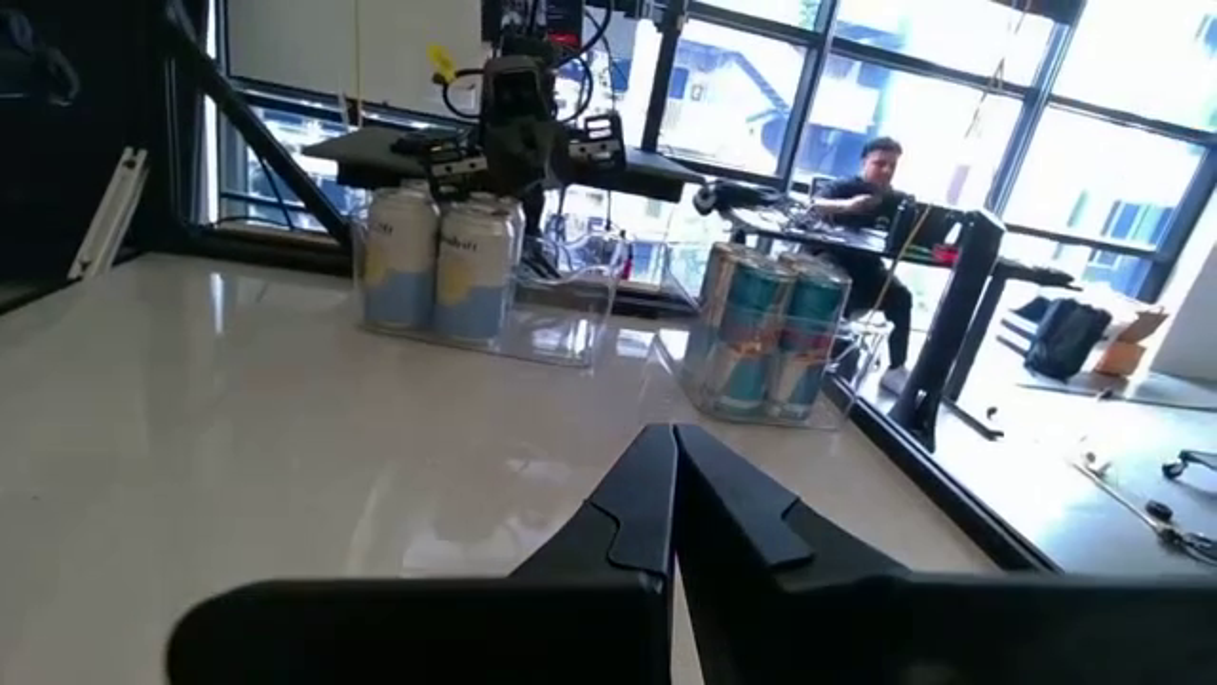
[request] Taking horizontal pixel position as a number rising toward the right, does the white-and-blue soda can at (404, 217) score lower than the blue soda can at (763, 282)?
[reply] yes
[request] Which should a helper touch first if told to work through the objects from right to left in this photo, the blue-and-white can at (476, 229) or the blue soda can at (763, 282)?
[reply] the blue soda can
